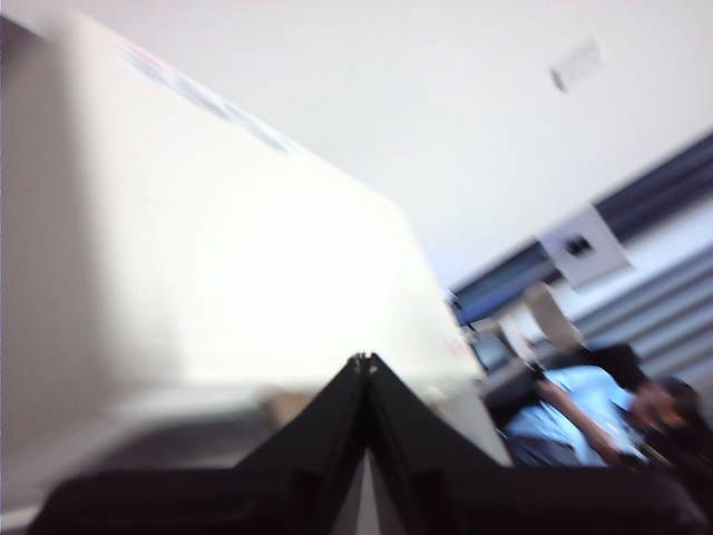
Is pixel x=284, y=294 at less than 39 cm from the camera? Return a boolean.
true
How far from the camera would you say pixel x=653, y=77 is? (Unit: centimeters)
around 108.6 cm
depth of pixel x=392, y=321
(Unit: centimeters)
around 35.4 cm
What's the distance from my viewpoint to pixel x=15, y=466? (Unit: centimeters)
around 19.5 cm
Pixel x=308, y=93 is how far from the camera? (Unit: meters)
around 0.769 m
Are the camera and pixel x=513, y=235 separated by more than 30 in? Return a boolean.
true
